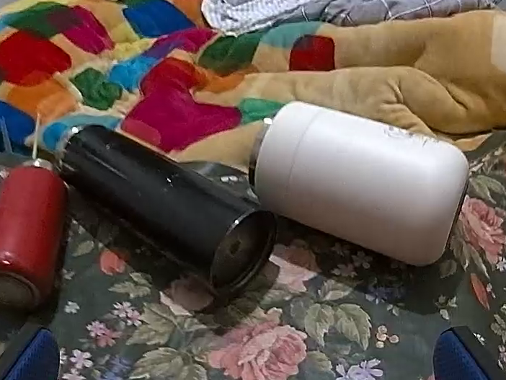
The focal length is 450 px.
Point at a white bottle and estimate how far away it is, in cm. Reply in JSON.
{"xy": [382, 187], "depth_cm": 24.9}
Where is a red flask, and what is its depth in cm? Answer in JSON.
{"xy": [17, 254], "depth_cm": 26.4}
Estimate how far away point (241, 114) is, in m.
0.636
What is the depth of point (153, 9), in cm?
94.3
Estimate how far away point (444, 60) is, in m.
0.564
